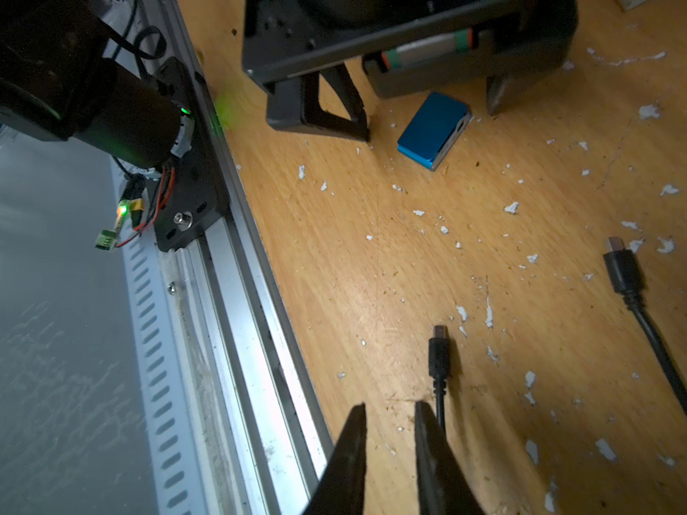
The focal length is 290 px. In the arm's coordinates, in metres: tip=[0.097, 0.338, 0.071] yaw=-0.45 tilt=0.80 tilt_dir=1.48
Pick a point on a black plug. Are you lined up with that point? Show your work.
Black plug: pixel (439, 342)
Spot straight below the gripper: (384, 419)
Gap right in the picture ≈ 0.010 m
Gap up in the picture ≈ 0.024 m
Picture right, in the arm's axes = (cos(yaw), sin(yaw)) = (cos(-0.45), sin(-0.45)) = (0.900, -0.435)
Picture up, in the arm's axes = (-sin(yaw), cos(yaw)) = (0.435, 0.900)
Move = gap right · picture right + gap up · picture up = 0.010 · (0.900, -0.435) + 0.024 · (0.435, 0.900) = (0.019, 0.017) m
New position = tip + move = (0.097, 0.338) + (0.019, 0.017) = (0.116, 0.355) m
Length of the move = √(0.019² + 0.017²) = 0.025 m
Lined up (within 0.02 m)? 0.025 ≥ 0.02, so no
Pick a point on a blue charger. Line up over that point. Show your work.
Blue charger: pixel (439, 122)
Spot straight below the gripper: (384, 419)
Gap right in the picture ≈ 0.015 m
Gap up in the picture ≈ 0.147 m
Picture right, in the arm's axes = (cos(yaw), sin(yaw)) = (cos(-0.45), sin(-0.45)) = (0.900, -0.435)
Picture up, in the arm's axes = (-sin(yaw), cos(yaw)) = (0.435, 0.900)
Move = gap right · picture right + gap up · picture up = 0.015 · (0.900, -0.435) + 0.147 · (0.435, 0.900) = (0.077, 0.126) m
New position = tip + move = (0.097, 0.338) + (0.077, 0.126) = (0.174, 0.464) m
Length of the move = √(0.077² + 0.126²) = 0.148 m
Lined up before moving (within 0.02 m)? 0.148 ≥ 0.02, so no
